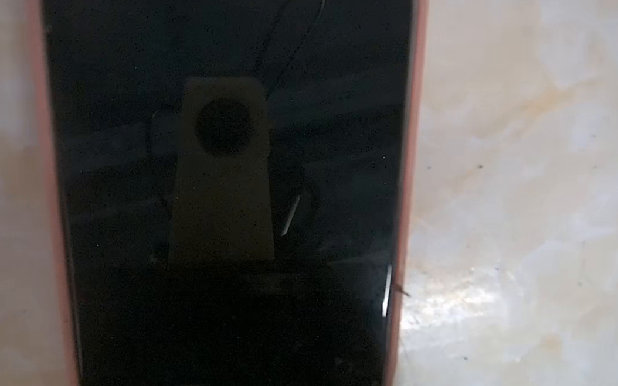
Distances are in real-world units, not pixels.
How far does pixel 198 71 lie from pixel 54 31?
2.7cm

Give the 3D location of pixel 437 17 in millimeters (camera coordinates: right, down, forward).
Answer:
(27, -35, 95)

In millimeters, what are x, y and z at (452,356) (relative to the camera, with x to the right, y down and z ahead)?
(37, 41, 108)

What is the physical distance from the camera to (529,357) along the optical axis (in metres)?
0.114

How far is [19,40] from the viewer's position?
0.245 ft

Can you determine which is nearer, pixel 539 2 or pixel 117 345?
pixel 117 345

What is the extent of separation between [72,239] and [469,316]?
98 mm

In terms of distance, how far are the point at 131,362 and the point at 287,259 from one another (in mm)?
41

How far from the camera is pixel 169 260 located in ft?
0.255

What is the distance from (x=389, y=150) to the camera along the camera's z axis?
85mm

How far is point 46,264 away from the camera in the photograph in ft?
0.266

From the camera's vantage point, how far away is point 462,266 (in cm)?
10.5

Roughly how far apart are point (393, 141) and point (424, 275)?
36mm

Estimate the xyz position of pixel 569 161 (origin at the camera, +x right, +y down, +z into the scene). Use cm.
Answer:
(6.1, -0.6, 10.7)

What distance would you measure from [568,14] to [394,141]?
0.167ft

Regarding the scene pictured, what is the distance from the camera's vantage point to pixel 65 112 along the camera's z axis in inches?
2.72

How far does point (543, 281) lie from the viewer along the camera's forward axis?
4.36 inches

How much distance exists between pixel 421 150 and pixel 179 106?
0.184 feet

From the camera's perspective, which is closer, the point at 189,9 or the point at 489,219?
the point at 189,9

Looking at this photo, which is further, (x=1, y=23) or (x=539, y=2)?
(x=539, y=2)

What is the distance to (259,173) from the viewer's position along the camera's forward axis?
0.079 m
